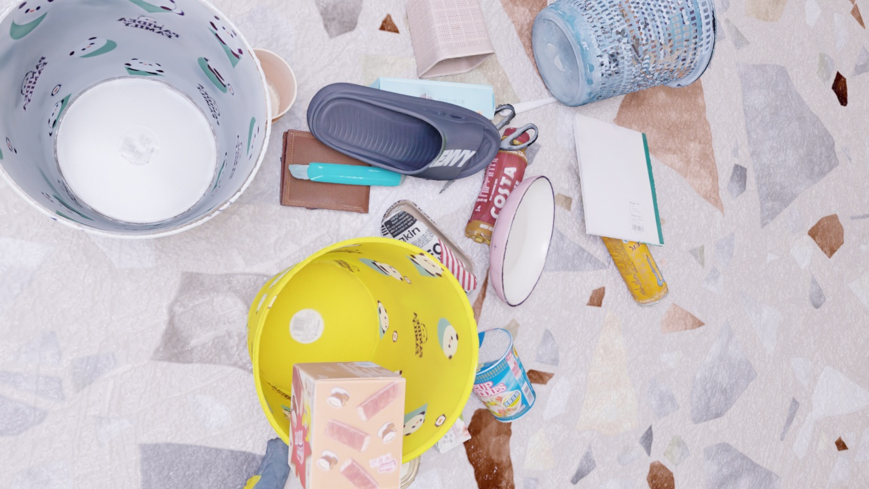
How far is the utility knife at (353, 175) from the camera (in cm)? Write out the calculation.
Edges: (289, 169), (404, 178)
Physical size across the view: about 15.2 cm
Size in the image = sqrt((404 - 289)^2 + (178 - 169)^2) = 115 px
Focal length: about 620 px
Depth = focal length * physical size / size in the image = 620 * 15.2 / 115 = 81.9 cm
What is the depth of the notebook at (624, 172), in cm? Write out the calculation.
Edges: (576, 114), (663, 244)
Physical size across the view: about 25.0 cm
Size in the image = sqrt((663 - 576)^2 + (244 - 114)^2) = 156 px
Depth = focal length * physical size / size in the image = 620 * 25.0 / 156 = 99.4 cm
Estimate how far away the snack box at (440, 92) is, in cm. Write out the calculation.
Edges: (378, 77), (495, 108)
Physical size across the view: about 16.8 cm
Size in the image = sqrt((495 - 378)^2 + (108 - 77)^2) = 121 px
Depth = focal length * physical size / size in the image = 620 * 16.8 / 121 = 86.1 cm
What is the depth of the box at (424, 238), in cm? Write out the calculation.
Edges: (382, 217), (477, 281)
Physical size across the view: about 16.2 cm
Size in the image = sqrt((477 - 382)^2 + (281 - 217)^2) = 115 px
Depth = focal length * physical size / size in the image = 620 * 16.2 / 115 = 87.3 cm
